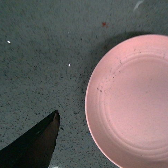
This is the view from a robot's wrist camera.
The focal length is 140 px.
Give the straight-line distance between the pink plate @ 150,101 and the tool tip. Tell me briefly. Around 157 mm, I'd say.
